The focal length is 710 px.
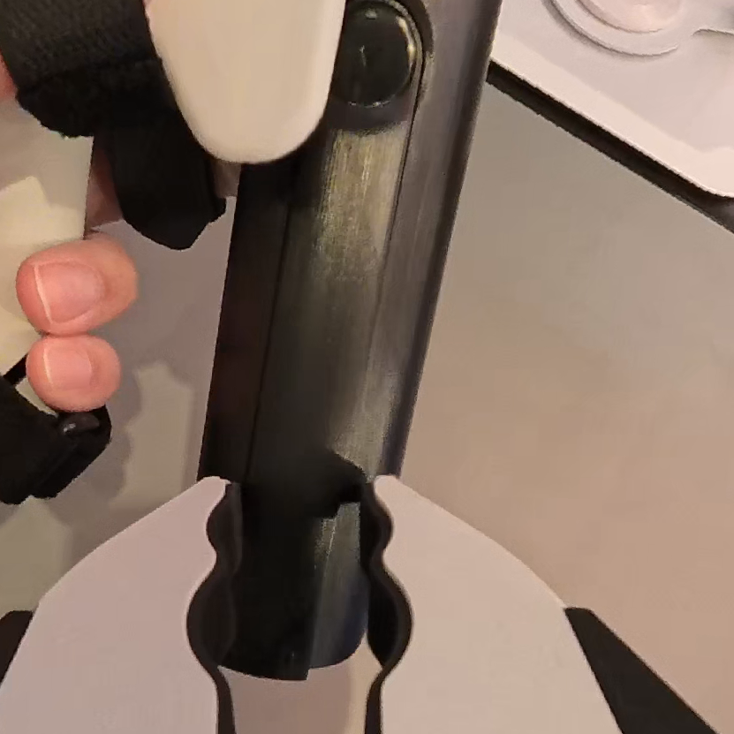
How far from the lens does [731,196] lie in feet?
1.28

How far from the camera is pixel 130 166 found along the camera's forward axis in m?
0.16

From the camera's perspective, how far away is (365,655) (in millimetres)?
248

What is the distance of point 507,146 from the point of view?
1.248ft

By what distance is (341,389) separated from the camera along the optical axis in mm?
137

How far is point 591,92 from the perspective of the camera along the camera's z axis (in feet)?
1.32
